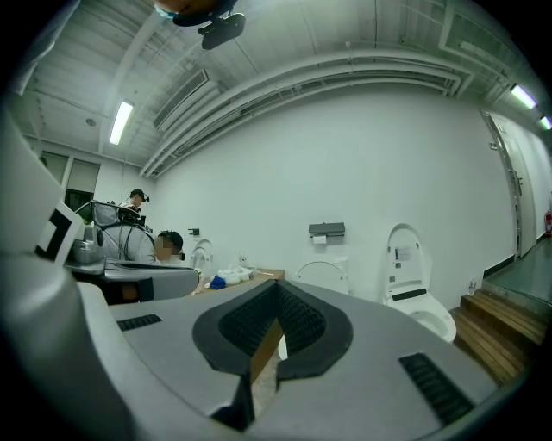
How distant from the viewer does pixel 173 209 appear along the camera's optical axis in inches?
82.38

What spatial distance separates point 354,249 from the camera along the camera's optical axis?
0.970 meters

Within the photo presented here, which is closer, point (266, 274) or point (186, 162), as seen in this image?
point (266, 274)

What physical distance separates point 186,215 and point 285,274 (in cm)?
180.6

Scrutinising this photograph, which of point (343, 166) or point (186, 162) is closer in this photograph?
point (343, 166)

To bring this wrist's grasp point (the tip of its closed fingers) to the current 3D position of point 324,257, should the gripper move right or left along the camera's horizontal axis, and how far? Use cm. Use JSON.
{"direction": "right", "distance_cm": 41.1}

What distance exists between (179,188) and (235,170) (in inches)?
55.78

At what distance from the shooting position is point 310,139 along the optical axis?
1182 mm

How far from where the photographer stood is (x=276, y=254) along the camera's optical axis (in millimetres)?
1230

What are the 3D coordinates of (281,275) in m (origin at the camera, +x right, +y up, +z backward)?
(0.034, -0.530, -1.102)

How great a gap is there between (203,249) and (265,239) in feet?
2.253

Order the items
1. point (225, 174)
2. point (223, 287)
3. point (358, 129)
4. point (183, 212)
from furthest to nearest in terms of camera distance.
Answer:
point (183, 212) > point (225, 174) > point (358, 129) > point (223, 287)

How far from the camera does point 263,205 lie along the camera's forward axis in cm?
132.2

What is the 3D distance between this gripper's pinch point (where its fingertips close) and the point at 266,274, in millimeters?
1113

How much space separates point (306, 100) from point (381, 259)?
1850 millimetres

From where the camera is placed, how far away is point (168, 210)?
7.201ft

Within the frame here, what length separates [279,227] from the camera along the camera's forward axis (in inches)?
48.76

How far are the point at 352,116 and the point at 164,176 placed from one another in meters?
3.797

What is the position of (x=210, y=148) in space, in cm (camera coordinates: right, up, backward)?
(-107.1, 106.6, -179.2)

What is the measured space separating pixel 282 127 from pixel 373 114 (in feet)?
3.274

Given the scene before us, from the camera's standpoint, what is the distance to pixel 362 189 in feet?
3.201

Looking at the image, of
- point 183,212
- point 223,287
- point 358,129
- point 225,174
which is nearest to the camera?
point 223,287

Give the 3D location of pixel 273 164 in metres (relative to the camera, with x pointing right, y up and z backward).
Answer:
(-0.042, 0.545, -1.313)

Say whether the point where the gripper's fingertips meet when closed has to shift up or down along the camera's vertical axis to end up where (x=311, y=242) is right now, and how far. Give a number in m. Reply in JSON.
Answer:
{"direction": "down", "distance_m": 0.181}

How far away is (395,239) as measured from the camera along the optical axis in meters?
0.785

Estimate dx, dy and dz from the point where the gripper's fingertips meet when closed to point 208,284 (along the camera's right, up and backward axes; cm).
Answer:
(-50.3, -45.3, -72.0)
